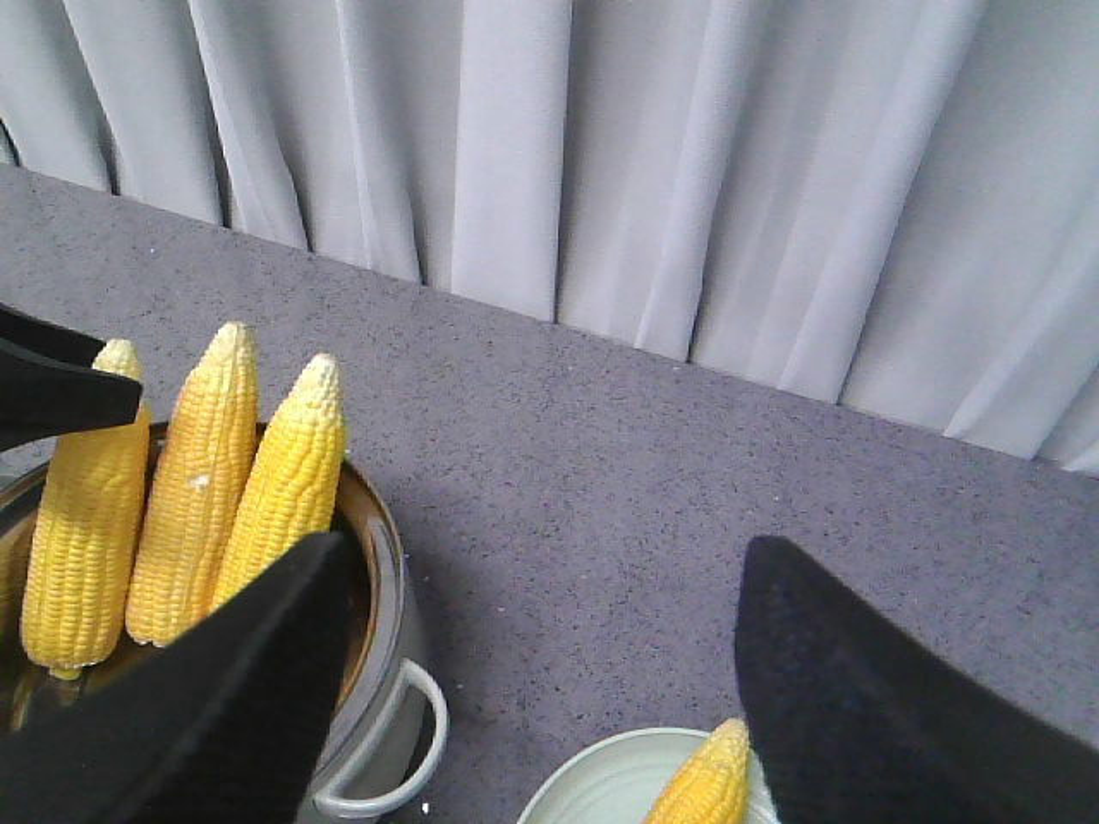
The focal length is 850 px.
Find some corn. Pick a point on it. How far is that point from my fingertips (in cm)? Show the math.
Where the fingertips would meet: pixel (549, 597), depth ≈ 12.0 cm
Corn: pixel (203, 464), depth ≈ 44.2 cm
Ahead = object depth - fingertip depth = 44.2 - 12.0 = 32.2 cm
Right of the fingertips ≈ -17.8 cm
Down from the fingertips ≈ 1.1 cm
Distance = √(ahead² + right² + down²) = √(32.2² + (-17.8)² + 1.1²) = 36.8 cm
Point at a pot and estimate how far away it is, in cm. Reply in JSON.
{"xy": [361, 785], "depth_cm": 39.3}
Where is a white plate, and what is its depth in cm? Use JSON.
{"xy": [608, 785], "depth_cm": 47.6}
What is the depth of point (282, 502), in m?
0.43
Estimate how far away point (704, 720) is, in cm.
51.9
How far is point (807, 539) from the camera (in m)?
0.62
